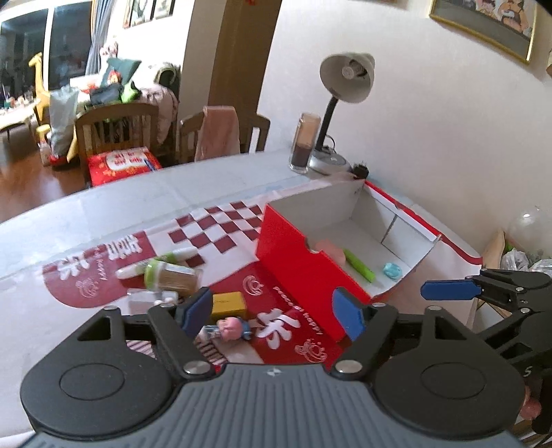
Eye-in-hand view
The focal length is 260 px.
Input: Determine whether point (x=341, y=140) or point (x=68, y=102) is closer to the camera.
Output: Point (x=341, y=140)
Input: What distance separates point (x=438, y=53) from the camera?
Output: Approx. 0.58 m
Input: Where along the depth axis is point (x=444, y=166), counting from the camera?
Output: Approx. 0.73 m
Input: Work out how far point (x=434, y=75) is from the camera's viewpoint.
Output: Approx. 0.63 m
